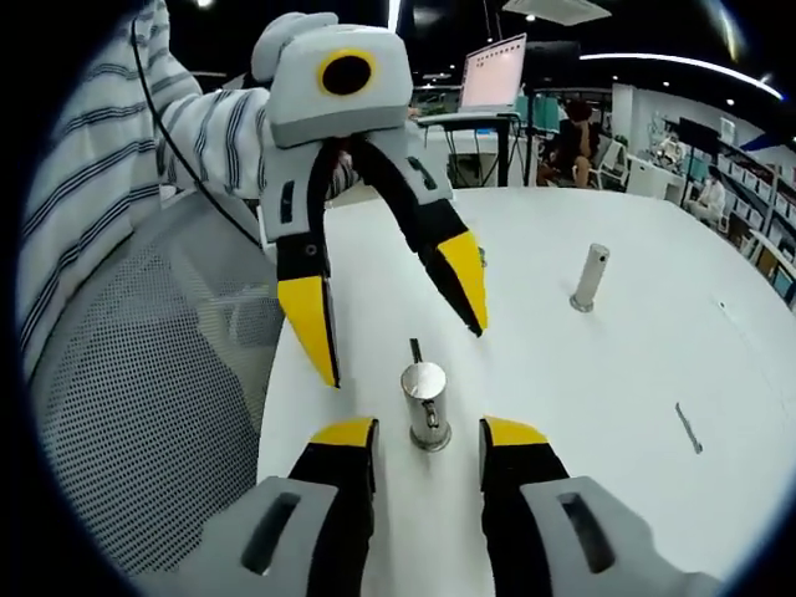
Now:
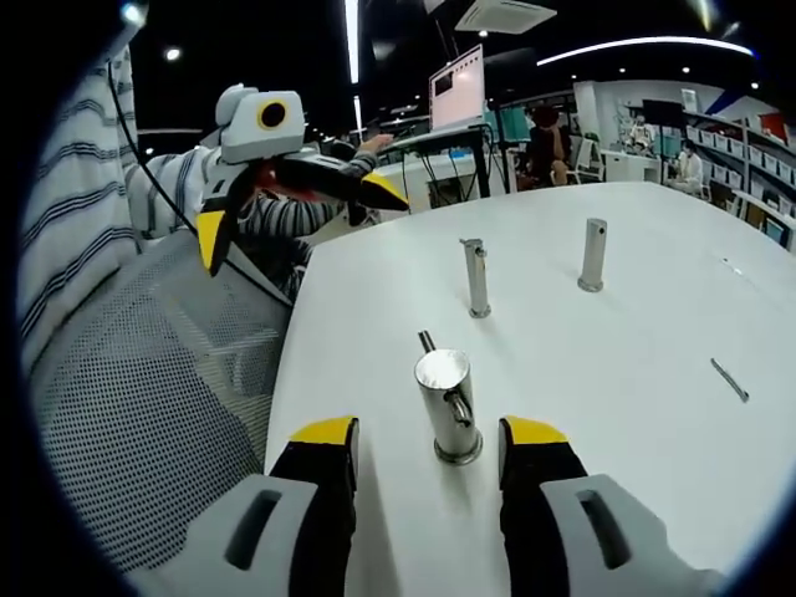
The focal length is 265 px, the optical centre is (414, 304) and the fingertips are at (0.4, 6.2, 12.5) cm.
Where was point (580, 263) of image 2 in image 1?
[576, 281]
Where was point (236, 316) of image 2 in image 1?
[236, 270]
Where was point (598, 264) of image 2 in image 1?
[593, 288]
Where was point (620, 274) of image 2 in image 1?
[613, 298]
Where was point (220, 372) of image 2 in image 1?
[218, 321]
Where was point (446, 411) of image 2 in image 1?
[422, 412]
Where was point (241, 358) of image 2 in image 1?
[238, 309]
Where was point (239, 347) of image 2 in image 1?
[237, 300]
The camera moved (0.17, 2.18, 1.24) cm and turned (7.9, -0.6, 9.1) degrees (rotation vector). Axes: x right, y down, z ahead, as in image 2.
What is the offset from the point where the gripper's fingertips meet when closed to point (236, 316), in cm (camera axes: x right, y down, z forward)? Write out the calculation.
Match in image 1: (236, 270)
Lens distortion: too large to triangulate
Depth ≈ 23.4 cm
Right of the camera ≈ -18.8 cm
Down from the camera ≈ 1.2 cm
From the fingertips = (right, down, depth) - fingertips = (-18.8, 1.2, 23.4) - (0.4, 6.2, 12.5) = (-19.2, -5.0, 10.9) cm
Would closing now pinch that exact spot? no
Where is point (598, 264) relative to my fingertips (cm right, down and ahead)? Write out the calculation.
Match in image 1: (593, 288)
Lens distortion: noticeable, but triangulation still works here
Corrected for the turn = (593, 288) rotated by (-7.9, 0.6, -9.1) degrees = (594, 296)
Parallax in y = 296 - 264 = 32 px
Pixels from centre = 296 - 304 = -8 px
Depth = (focal length * move down - pixels from centre * move ahead) / parallax = (265 * 2.18 - (-8) * 1.24) / 32 = (577.7 - (-9.92)) / 32 = 587.62 / 32 = 18.4 cm
Right of the camera ≈ 15.7 cm
Down from the camera ≈ -3.5 cm
From the fingertips = (right, down, depth) - fingertips = (15.7, -3.5, 18.4) - (0.4, 6.2, 12.5) = (15.3, -9.7, 5.9) cm
Would closing now pinch that exact spot? no
